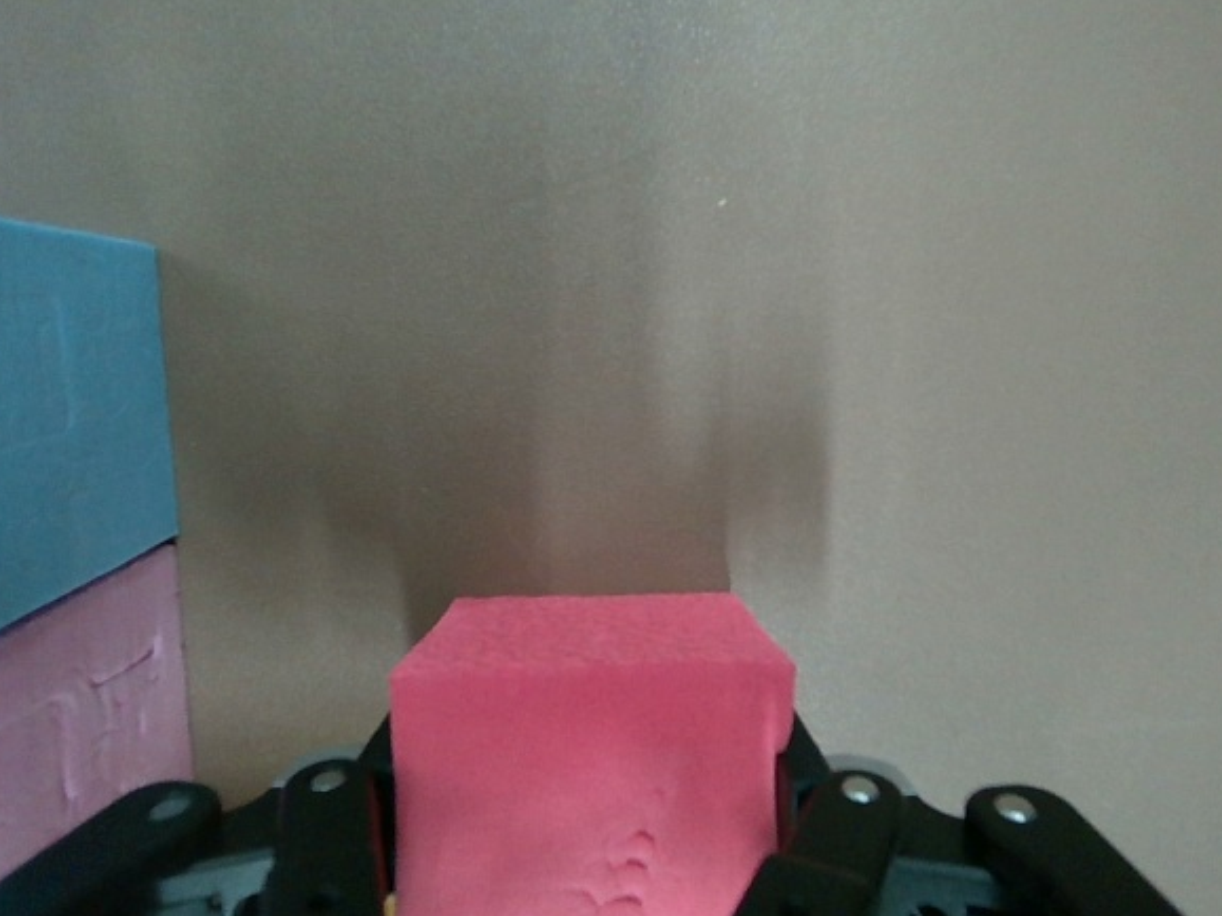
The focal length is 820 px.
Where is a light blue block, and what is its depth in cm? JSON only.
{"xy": [68, 418], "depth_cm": 13.4}
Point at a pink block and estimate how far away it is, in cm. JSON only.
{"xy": [589, 743], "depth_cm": 12.4}
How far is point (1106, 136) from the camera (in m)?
0.173
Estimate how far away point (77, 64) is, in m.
0.155
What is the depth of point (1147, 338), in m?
0.180
